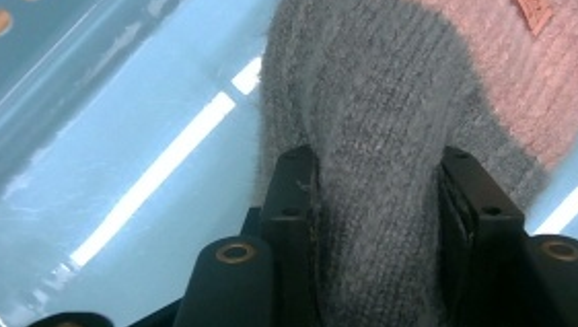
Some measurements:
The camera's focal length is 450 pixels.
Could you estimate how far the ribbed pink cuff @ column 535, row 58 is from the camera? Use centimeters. 11.1 cm
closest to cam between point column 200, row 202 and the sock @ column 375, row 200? The sock @ column 375, row 200
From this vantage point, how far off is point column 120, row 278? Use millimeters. 151 mm
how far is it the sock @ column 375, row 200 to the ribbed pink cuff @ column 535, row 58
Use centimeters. 6.1 cm
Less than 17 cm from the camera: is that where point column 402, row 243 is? Yep
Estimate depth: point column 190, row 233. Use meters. 0.151 m
